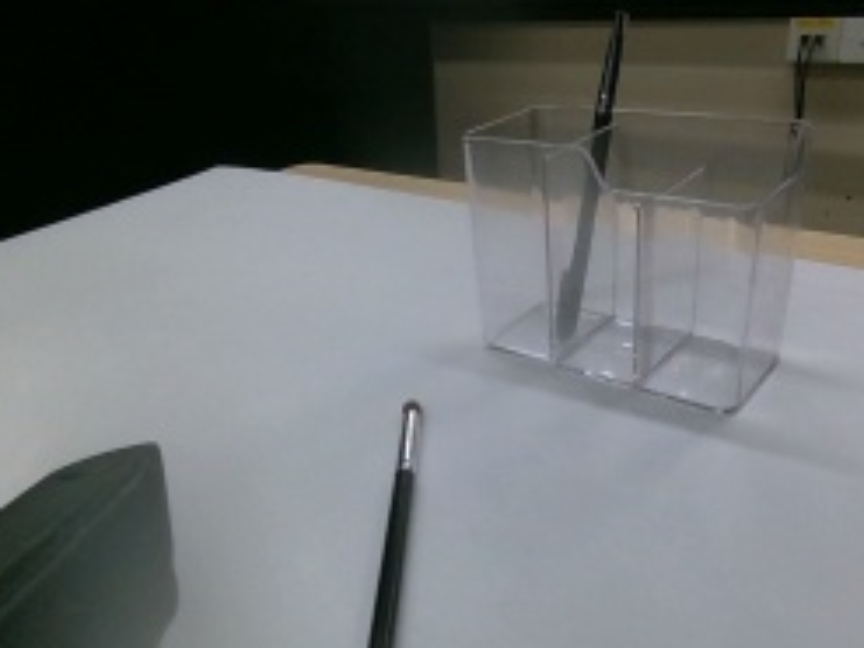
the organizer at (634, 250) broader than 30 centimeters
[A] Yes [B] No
B
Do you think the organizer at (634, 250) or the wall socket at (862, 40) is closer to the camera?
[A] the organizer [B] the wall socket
A
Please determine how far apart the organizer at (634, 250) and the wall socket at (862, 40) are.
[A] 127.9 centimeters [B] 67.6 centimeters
A
